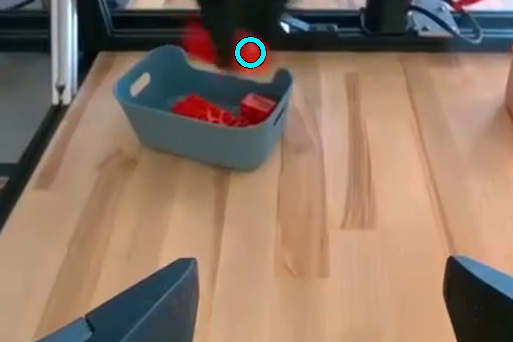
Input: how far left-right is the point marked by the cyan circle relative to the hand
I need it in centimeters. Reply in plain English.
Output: Best guess: 4.1cm to the left.
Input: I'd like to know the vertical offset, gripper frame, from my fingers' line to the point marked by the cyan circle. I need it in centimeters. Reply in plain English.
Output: Roughly 4.0cm up.
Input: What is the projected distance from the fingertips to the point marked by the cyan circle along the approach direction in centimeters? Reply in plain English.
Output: 26.5cm.
